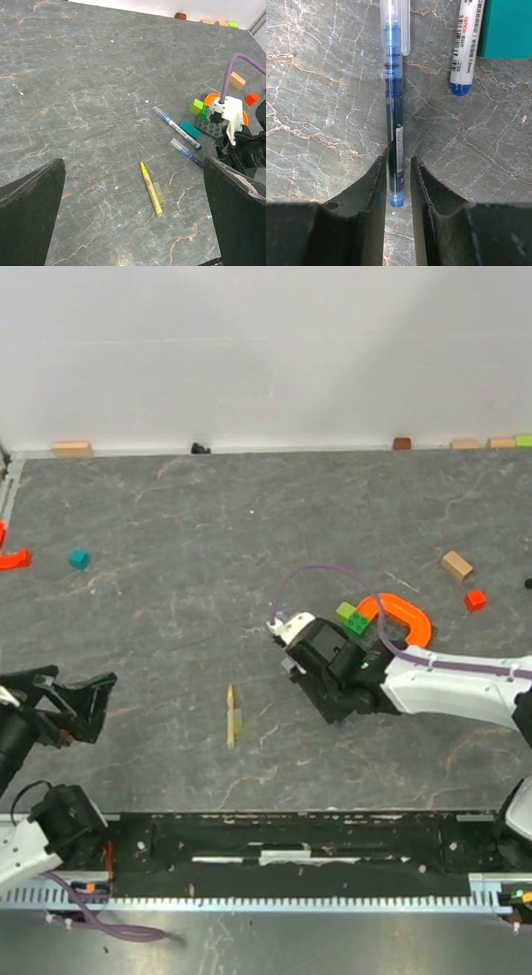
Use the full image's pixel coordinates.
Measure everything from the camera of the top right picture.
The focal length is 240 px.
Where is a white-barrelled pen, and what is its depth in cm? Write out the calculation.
Position in the image: (463, 44)
Edge pixels: (454, 46), (477, 49)
Size in the image = √((477 - 454)² + (49 - 46)²) = 23 px
Real size ≈ 1.1 cm
Distance from the camera = focal length · real size / size in the image = 240 · 1.1 / 23 = 11.5 cm
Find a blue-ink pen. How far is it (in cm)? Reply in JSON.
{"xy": [394, 105], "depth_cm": 13.2}
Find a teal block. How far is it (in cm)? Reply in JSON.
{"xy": [507, 25], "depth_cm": 11.5}
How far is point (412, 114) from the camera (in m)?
0.14
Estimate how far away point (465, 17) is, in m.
0.12
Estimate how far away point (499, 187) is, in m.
0.17
